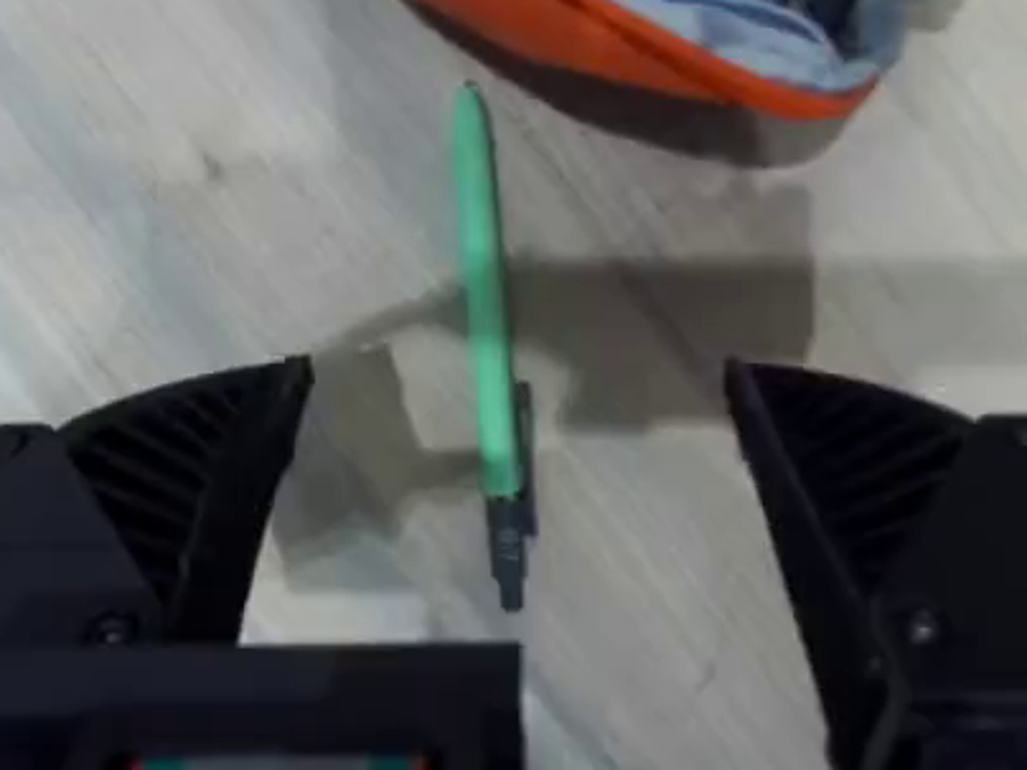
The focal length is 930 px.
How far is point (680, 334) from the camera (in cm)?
26.4
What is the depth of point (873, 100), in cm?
25.7
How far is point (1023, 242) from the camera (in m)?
0.257
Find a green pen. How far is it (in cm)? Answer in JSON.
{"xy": [502, 397], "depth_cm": 26.0}
